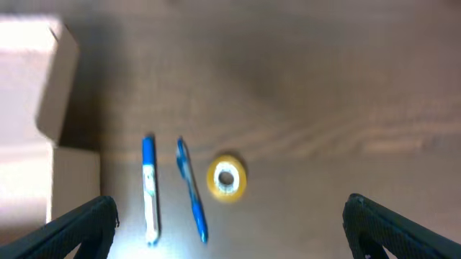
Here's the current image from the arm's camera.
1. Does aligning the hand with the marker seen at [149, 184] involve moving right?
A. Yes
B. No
B
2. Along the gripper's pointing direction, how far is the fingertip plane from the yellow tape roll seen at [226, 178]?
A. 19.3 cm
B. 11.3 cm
A
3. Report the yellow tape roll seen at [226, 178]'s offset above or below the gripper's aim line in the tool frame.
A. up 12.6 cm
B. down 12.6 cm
B
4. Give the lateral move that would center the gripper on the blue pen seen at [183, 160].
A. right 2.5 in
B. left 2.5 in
B
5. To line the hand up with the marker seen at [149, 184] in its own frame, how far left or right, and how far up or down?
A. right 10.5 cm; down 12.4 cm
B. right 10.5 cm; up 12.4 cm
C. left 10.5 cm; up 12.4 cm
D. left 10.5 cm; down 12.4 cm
D
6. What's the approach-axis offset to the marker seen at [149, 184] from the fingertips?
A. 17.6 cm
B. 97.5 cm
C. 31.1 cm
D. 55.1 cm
A
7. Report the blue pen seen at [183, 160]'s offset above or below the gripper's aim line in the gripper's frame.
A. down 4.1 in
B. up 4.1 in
A
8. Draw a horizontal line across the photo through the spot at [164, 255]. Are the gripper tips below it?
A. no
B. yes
A
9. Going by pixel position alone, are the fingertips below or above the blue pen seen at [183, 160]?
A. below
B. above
A
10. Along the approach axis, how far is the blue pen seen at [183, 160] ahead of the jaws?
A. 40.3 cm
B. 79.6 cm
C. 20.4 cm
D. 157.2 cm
C
